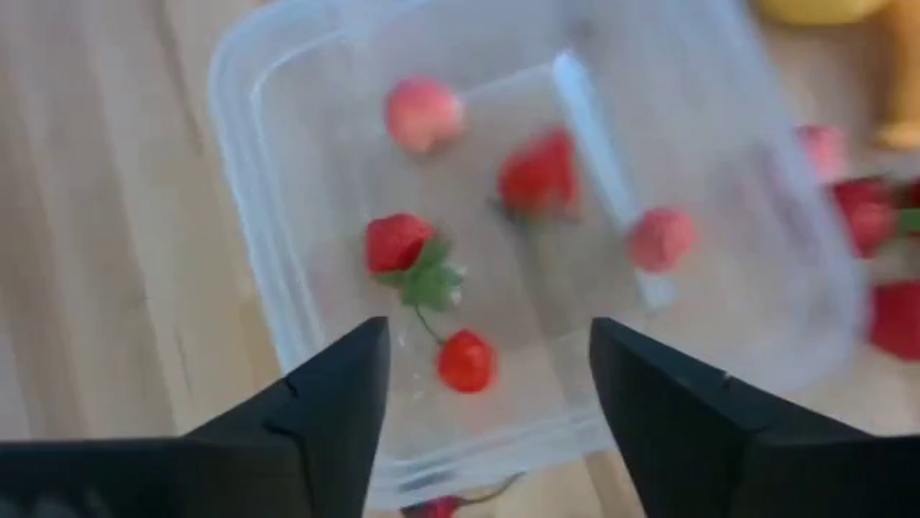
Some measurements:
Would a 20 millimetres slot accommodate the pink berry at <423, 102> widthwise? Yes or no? no
